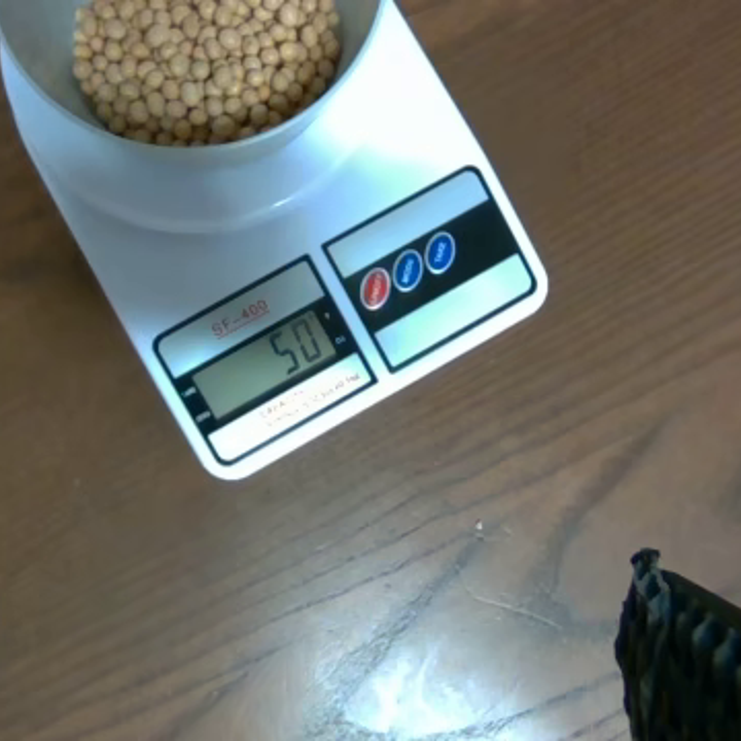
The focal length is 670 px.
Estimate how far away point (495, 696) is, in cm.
26.1
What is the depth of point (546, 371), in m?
0.27
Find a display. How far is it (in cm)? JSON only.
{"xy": [272, 355], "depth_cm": 25.0}
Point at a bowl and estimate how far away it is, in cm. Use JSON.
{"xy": [200, 83], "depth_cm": 22.2}
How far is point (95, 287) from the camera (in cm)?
26.9
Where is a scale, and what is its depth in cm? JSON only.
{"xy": [437, 124], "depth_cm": 25.5}
